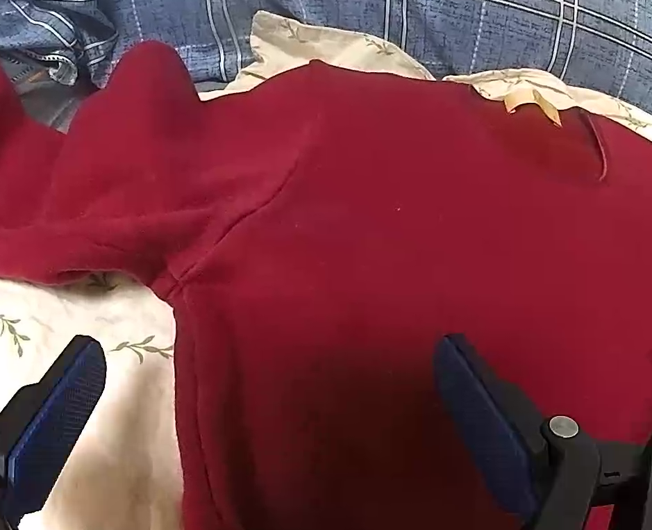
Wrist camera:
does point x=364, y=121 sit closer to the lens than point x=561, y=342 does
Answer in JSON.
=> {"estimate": false}
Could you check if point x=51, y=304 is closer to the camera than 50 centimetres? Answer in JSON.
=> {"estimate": true}
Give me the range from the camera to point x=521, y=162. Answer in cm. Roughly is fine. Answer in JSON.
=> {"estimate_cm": 28}
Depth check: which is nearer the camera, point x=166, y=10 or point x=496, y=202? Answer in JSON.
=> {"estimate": "point x=496, y=202"}
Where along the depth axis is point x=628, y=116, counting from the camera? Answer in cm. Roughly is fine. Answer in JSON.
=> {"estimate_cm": 39}
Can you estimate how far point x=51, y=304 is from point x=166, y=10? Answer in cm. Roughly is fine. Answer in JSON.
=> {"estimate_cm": 39}
